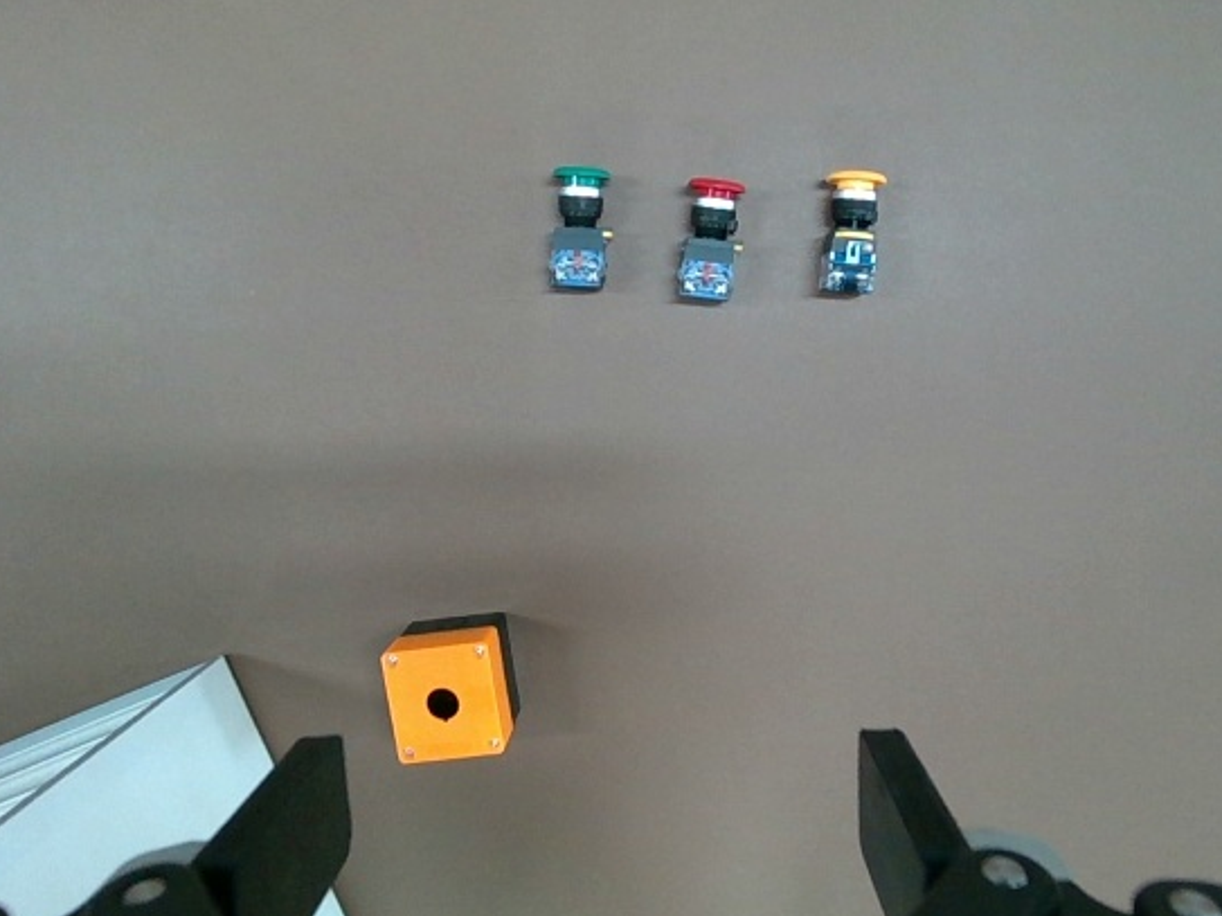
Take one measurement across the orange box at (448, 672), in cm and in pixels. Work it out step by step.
Real size ≈ 9.6 cm
Endpoints: (441, 619), (460, 757)
Apparent size = √((460 − 441)² + (757 − 619)²) = 139 px
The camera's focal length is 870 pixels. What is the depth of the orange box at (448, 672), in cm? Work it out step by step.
Depth = focal length × real size / apparent size = 870 × 9.6 / 139 = 60.1 cm
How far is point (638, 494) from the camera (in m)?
0.619
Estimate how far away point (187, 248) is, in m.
0.603
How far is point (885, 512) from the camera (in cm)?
61.7
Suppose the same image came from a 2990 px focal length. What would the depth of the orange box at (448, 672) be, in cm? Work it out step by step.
Depth = focal length × real size / apparent size = 2990 × 9.6 / 139 = 206.5 cm
